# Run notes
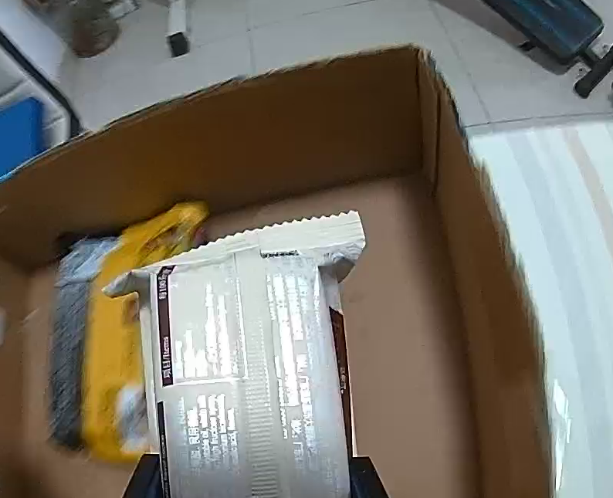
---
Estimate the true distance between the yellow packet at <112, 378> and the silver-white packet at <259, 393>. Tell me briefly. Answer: ~17 cm
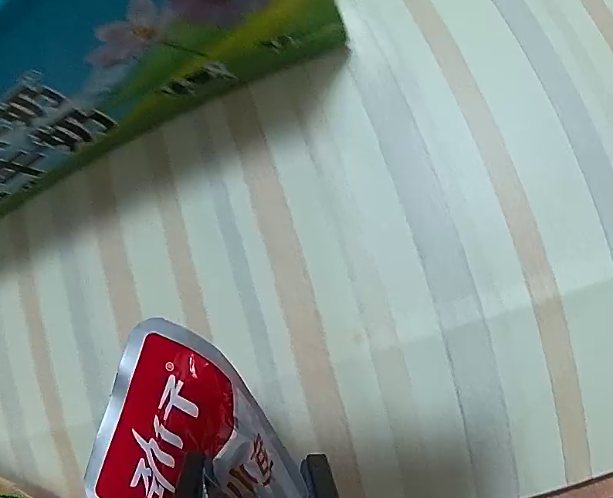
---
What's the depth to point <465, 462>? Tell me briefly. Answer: About 16 cm from the camera.
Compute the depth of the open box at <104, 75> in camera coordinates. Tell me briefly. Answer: 16 cm or so.
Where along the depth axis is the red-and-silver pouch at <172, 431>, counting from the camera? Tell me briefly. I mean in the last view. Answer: That's 11 cm.
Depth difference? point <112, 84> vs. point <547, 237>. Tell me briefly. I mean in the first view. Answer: That's about 125 cm.
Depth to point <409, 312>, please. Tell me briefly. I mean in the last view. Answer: 18 cm, roughly.
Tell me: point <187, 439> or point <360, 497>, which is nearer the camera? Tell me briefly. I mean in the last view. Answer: It's point <187, 439>.
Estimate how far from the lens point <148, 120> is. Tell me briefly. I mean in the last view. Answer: Roughly 21 cm.
